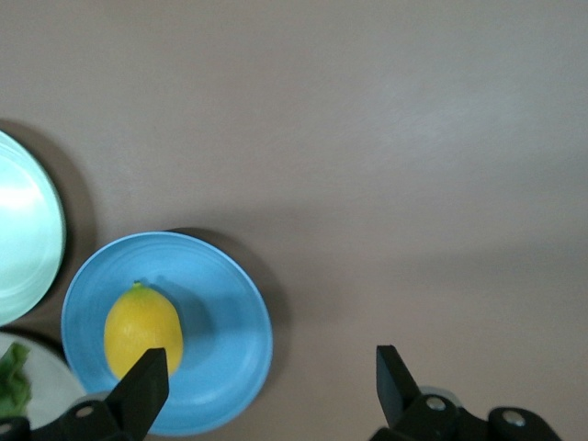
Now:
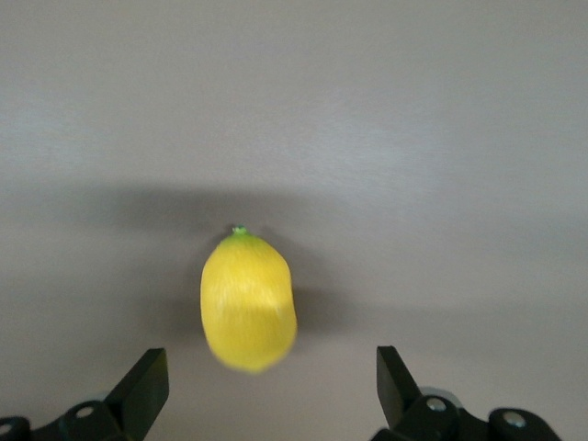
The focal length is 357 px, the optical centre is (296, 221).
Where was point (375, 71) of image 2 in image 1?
out of view
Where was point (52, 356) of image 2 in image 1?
[404, 261]
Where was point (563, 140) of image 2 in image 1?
out of view
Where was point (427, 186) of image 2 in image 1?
out of view
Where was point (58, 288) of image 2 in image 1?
[404, 201]
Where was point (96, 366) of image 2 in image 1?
[443, 263]
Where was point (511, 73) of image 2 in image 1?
out of view
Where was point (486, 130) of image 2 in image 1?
out of view
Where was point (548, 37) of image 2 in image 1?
out of view
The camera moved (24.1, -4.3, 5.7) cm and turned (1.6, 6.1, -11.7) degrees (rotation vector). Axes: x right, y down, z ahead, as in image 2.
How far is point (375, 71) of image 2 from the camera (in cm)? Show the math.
Match in image 1: out of view, so can't triangulate
Depth by eye ≈ 24.8 cm
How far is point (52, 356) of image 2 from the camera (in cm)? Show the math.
Match in image 1: (404, 261)
Lens distortion: small
Without the rotation = (404, 261) rotated by (-1.6, -6.1, 11.7) degrees = (353, 287)
Parallax in x = 353 − 52 = 301 px
Pixels from centre = 353 − 296 = 57 px
Depth = (focal length × move right − pixels from centre × move ahead) ÷ parallax = (357 × 24.1 − 57 × 5.7) ÷ 301 = (8603.7 − 324.9) ÷ 301 = 8278.8 ÷ 301 = 27.5 cm
